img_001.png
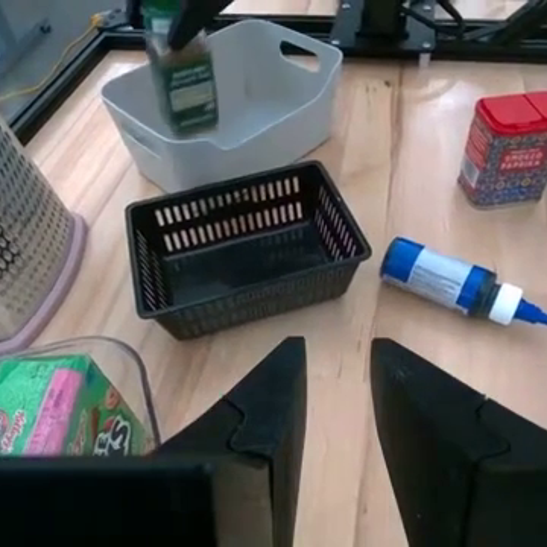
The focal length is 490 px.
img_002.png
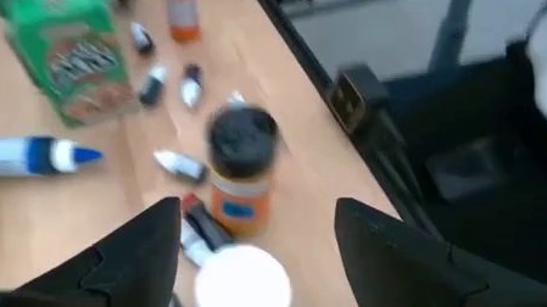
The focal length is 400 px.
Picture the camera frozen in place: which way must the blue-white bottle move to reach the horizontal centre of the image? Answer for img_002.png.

right

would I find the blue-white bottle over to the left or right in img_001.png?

right

